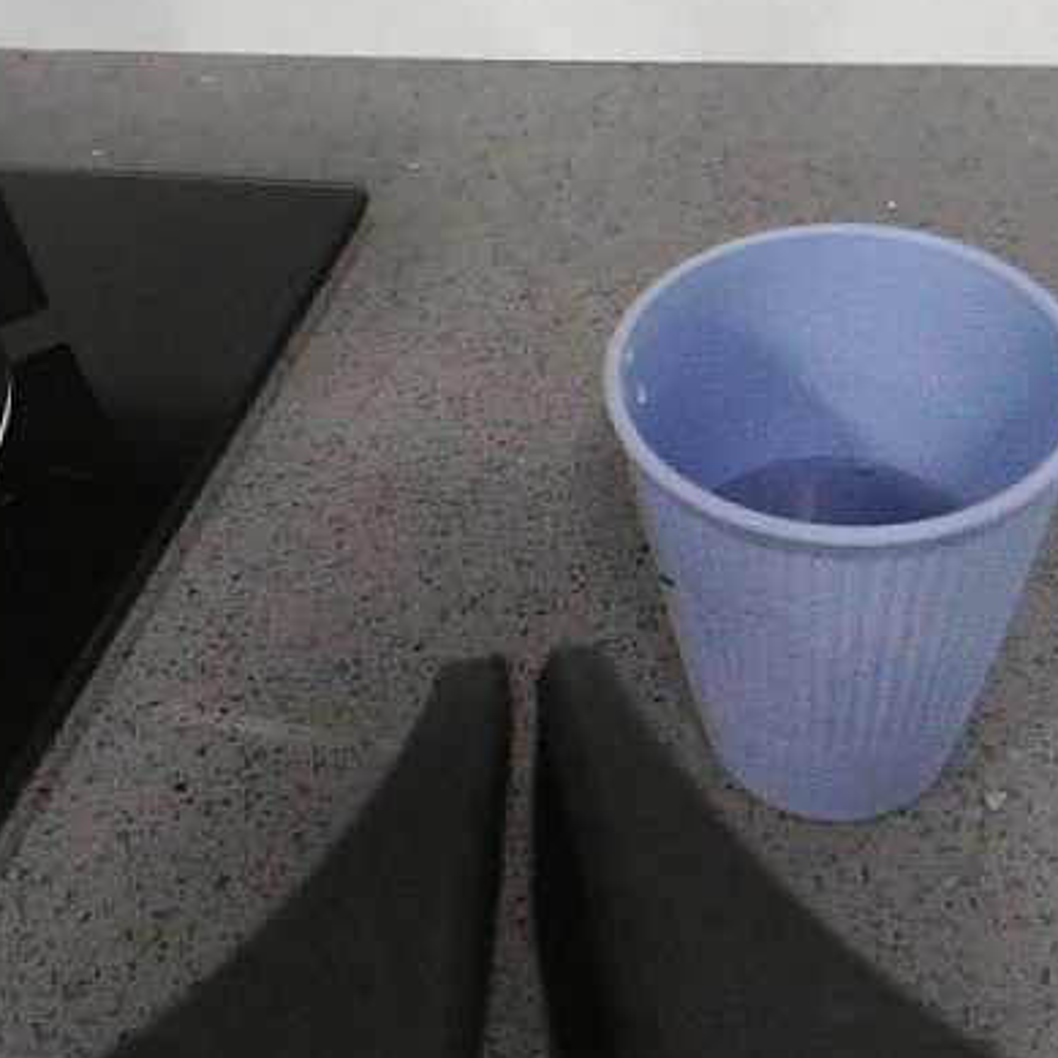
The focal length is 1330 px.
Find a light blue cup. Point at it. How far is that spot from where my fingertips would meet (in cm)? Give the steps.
Where the fingertips would meet: at (545, 752), depth ≈ 11.7 cm
Light blue cup: at (855, 556), depth ≈ 20.2 cm
Ahead = object depth - fingertip depth = 20.2 - 11.7 = 8.5 cm
Right of the fingertips ≈ 4.7 cm
Down from the fingertips ≈ -0.7 cm
Distance = √(ahead² + right² + down²) = √(8.5² + 4.7² + (-0.7)²) = 9.7 cm
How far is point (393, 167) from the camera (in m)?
0.491
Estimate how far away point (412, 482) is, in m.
0.374
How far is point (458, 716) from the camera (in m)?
0.104
